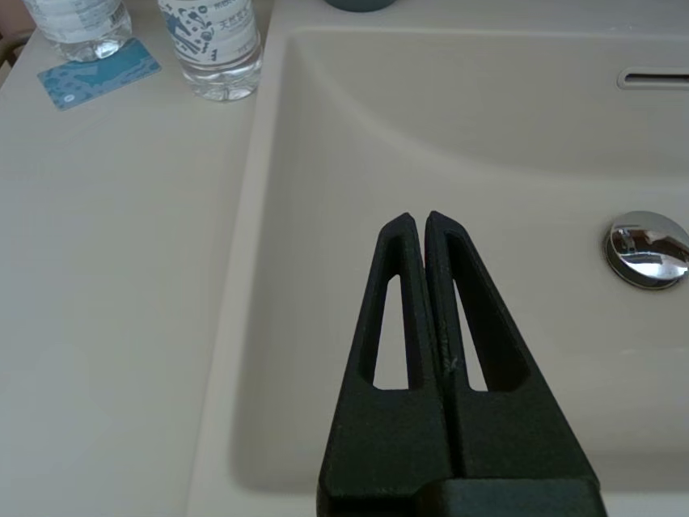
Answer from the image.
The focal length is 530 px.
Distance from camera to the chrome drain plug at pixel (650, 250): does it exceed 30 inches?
no
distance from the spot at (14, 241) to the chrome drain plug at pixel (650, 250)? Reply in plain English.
About 18.5 inches.
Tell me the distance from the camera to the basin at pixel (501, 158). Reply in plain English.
Approximately 17.8 inches.
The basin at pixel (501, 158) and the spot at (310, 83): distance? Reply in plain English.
Around 7.0 inches, point to point.
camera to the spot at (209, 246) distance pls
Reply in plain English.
The camera is 14.0 inches from the spot at (209, 246).
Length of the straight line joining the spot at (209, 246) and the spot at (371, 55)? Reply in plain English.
About 7.5 inches, straight-line.
